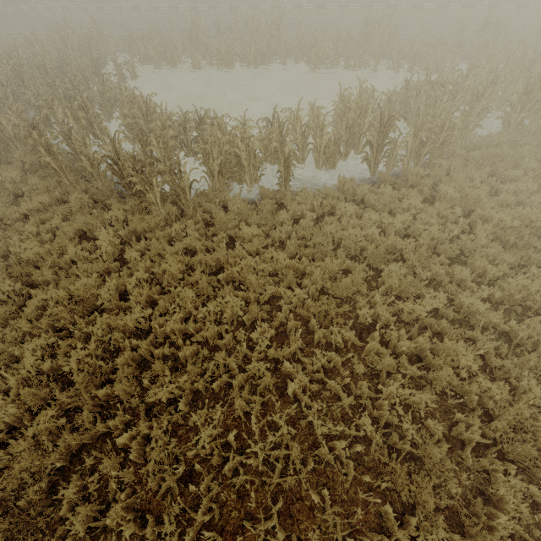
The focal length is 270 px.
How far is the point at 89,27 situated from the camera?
19984mm

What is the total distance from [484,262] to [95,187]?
11072 mm

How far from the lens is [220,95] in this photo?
15.4m

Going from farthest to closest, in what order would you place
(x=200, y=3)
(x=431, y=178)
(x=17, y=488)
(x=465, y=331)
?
1. (x=200, y=3)
2. (x=431, y=178)
3. (x=465, y=331)
4. (x=17, y=488)

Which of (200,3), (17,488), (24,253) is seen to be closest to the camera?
(17,488)

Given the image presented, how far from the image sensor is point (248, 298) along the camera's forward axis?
5.84 metres

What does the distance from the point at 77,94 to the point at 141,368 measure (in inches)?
505

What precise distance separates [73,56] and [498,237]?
2113cm

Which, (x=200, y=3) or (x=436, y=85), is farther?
(x=200, y=3)

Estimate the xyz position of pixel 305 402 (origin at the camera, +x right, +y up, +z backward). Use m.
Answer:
(0.59, -2.21, -4.53)

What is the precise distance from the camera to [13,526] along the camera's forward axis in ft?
10.9

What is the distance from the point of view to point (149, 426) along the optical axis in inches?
169

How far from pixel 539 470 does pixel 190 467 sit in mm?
4790

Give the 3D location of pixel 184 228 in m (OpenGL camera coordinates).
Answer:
(-2.37, 1.15, -7.46)

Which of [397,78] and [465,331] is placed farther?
[397,78]

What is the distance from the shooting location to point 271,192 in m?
7.42

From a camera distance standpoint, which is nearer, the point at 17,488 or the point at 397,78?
the point at 17,488

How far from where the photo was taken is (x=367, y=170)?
9297 millimetres

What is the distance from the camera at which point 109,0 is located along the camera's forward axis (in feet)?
106

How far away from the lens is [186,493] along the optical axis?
3.88 meters

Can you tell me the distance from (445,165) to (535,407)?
6.86 m

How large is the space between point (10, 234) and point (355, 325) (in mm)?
8819
